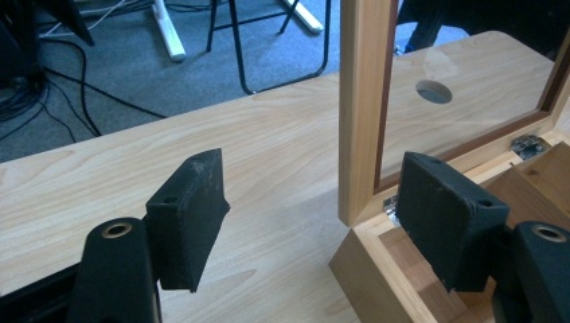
Operator: How far back from the lens is the point at (x=43, y=160)?
Robot: Maybe 28.3 cm.
Operator: Estimate the distance that separates the point at (x=327, y=148) and the point at (x=519, y=210).
Robot: I'd say 17.6 cm.
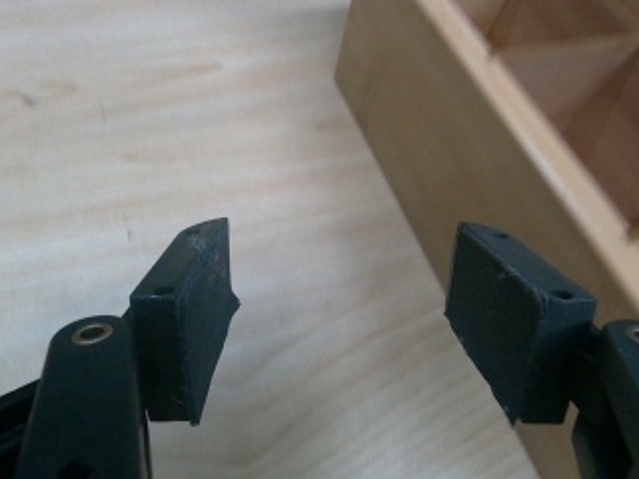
Operator: How far back from the lens is the point at (x=6, y=202)?
Robot: Maybe 17.0 cm.
Operator: Estimate the distance that separates the point at (x=376, y=56) and the point at (x=124, y=230).
Robot: I'd say 12.9 cm.
